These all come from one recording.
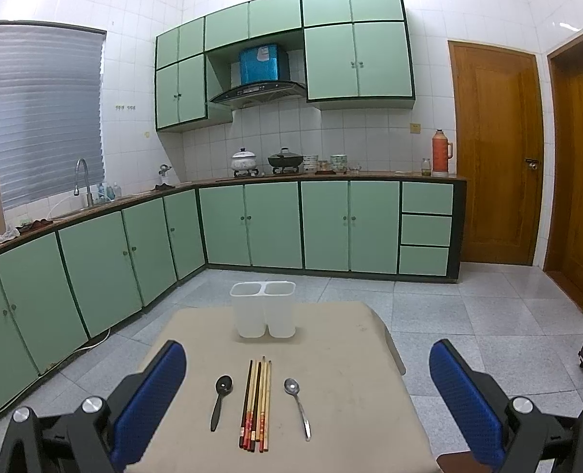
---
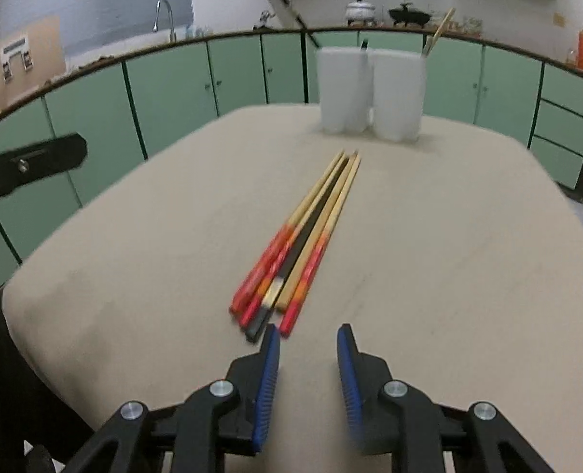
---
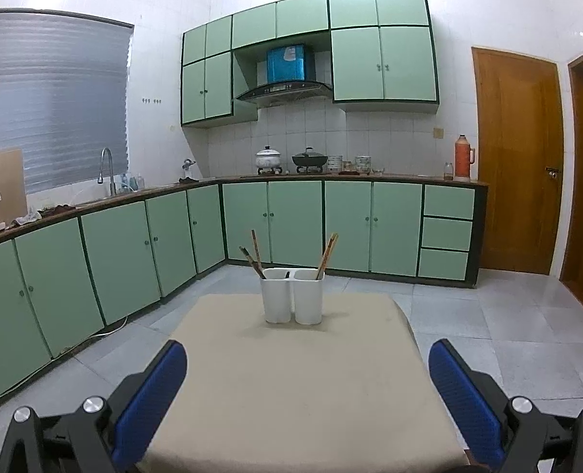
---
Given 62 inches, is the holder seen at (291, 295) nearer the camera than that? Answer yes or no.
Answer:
Yes.
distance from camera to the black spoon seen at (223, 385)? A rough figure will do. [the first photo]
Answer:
Approx. 21 inches.
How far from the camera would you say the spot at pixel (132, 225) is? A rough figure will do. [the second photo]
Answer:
Approx. 10 inches.
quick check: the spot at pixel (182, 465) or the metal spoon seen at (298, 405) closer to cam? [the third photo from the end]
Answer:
The spot at pixel (182, 465).
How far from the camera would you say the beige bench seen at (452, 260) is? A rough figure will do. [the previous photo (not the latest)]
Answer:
Approx. 7 inches.
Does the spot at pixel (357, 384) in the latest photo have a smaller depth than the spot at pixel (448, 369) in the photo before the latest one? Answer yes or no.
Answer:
No.
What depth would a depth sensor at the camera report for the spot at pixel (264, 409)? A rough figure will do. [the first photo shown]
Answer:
Approx. 19 inches.
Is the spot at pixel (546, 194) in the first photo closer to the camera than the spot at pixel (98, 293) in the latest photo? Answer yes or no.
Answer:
No.
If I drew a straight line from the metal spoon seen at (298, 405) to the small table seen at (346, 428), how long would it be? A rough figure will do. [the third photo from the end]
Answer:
Approx. 4 inches.
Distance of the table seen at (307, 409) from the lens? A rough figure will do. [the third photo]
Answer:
Approx. 17 inches.
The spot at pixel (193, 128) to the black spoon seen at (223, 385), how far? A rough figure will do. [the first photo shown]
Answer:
Approx. 112 inches.
